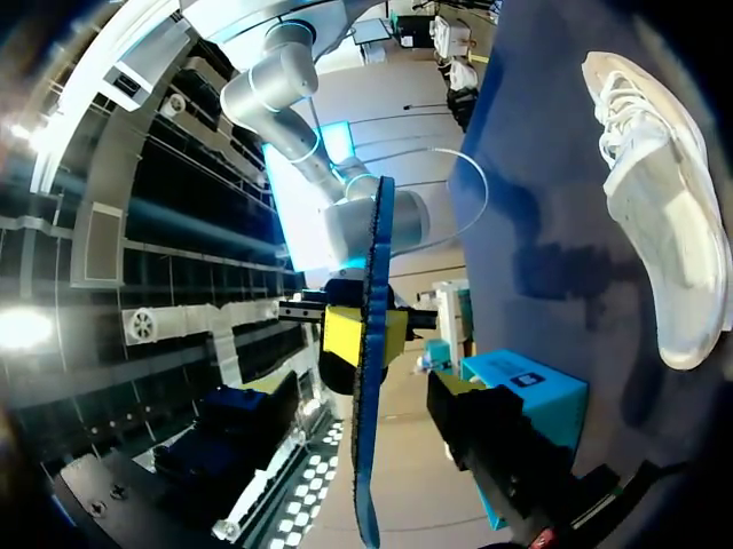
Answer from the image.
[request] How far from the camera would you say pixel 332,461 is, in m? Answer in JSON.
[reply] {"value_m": 4.997}
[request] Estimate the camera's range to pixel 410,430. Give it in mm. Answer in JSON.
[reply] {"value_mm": 2281}
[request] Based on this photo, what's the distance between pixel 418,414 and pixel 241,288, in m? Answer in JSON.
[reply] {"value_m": 4.313}
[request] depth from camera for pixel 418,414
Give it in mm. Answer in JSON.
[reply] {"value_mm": 2415}
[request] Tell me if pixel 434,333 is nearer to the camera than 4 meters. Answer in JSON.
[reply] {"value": true}
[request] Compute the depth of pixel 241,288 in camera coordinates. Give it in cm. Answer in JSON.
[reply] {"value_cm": 482.4}
